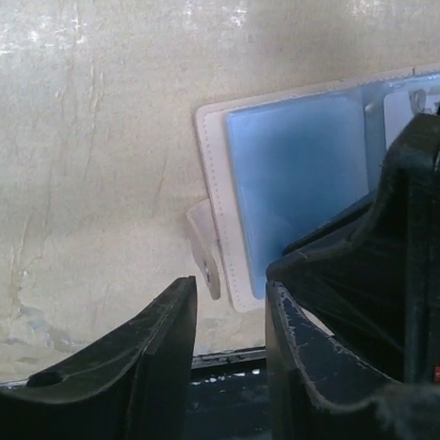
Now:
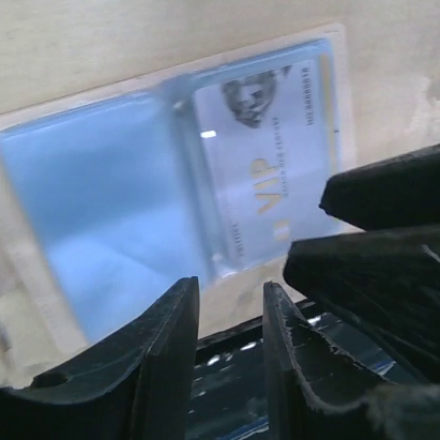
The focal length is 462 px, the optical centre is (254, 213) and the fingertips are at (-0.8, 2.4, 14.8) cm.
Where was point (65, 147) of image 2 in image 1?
[274, 130]
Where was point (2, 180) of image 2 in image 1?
[224, 151]
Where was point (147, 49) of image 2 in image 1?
[350, 58]
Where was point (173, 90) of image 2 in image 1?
[366, 93]
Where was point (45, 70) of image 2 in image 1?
[271, 68]
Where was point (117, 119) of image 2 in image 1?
[317, 112]
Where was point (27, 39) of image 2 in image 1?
[263, 43]
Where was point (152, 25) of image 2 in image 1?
[357, 39]
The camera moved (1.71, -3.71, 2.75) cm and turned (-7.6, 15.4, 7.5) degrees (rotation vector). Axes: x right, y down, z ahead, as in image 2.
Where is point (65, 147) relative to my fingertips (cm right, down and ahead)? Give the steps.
Match in image 1: (274, 130)
Lens distortion: small
With the camera's turn undone = (274, 130) rotated by (7.6, -15.4, -7.5) degrees = (131, 68)
Parallax in y = 68 - 147 = -79 px
Pixels from centre = 68 - 213 = -145 px
Depth = (focal length * move down - pixels from centre * move ahead) / parallax = (462 * (-3.71) - (-145) * 2.75) / (-79) = (-1714.02 - (-398.75)) / (-79) = -1315.27 / (-79) = 16.6 cm
Right of the camera = (x - centre x) * depth / focal length = (65 - 254) * 16.6 / 462 = -6.8 cm
Down from the camera = (y - centre y) * depth / focal length = (147 - 213) * 16.6 / 462 = -2.4 cm
From the fingertips = (right, down, depth) - fingertips = (-6.8, -2.4, 16.6) - (-0.8, 2.4, 14.8) = (-6.0, -4.8, 1.8) cm
Between the fingers? no
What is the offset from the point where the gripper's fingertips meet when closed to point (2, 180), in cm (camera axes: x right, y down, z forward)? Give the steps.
Match in image 1: (224, 151)
Lens distortion: small
With the camera's turn undone = (224, 151) rotated by (7.6, -15.4, -7.5) degrees = (78, 95)
Parallax in y = 95 - 180 = -85 px
Pixels from centre = 95 - 213 = -118 px
Depth = (focal length * move down - pixels from centre * move ahead) / parallax = (462 * (-3.71) - (-118) * 2.75) / (-85) = (-1714.02 - (-324.5)) / (-85) = -1389.52 / (-85) = 16.3 cm
Right of the camera = (x - centre x) * depth / focal length = (2 - 254) * 16.3 / 462 = -8.9 cm
Down from the camera = (y - centre y) * depth / focal length = (180 - 213) * 16.3 / 462 = -1.2 cm
From the fingertips = (right, down, depth) - fingertips = (-8.9, -1.2, 16.3) - (-0.8, 2.4, 14.8) = (-8.1, -3.6, 1.5) cm
Between the fingers? no
